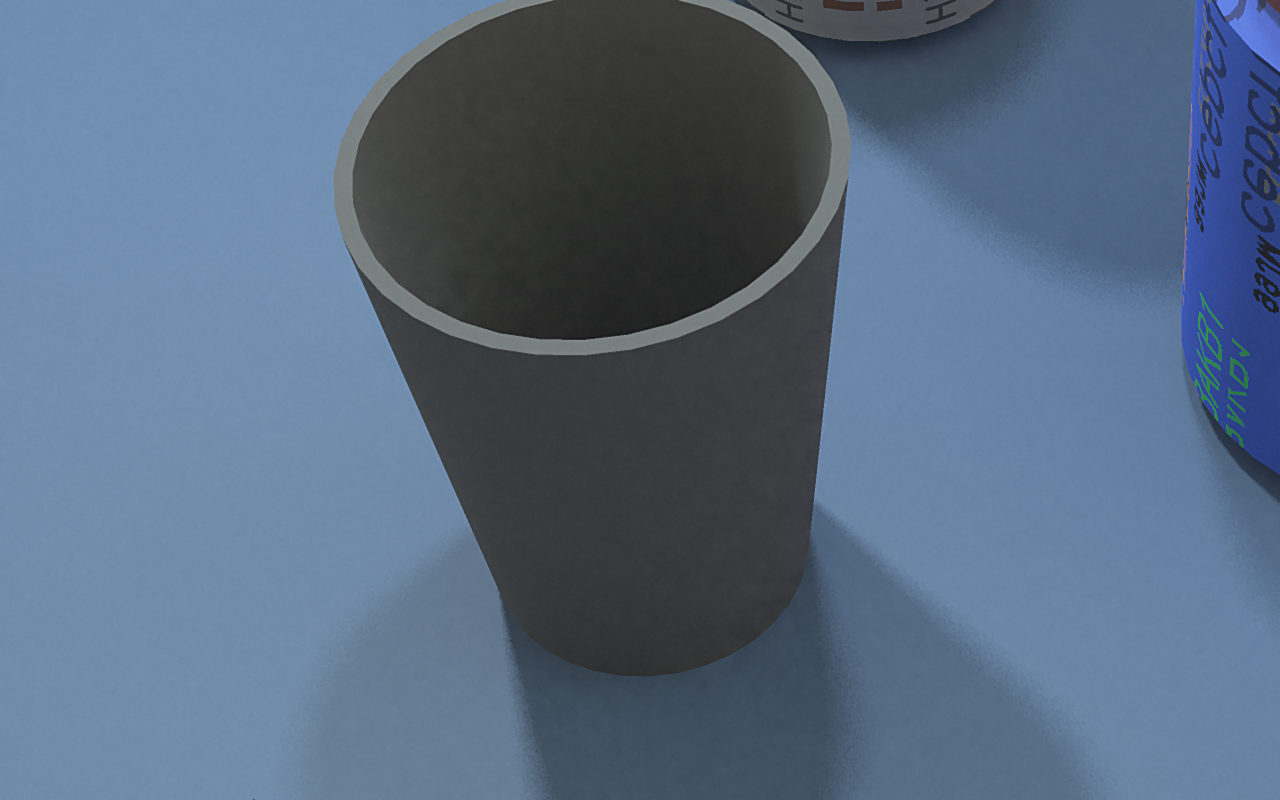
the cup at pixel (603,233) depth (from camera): 555 mm.
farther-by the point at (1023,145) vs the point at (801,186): 109 mm.
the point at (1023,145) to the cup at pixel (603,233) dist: 113 mm.
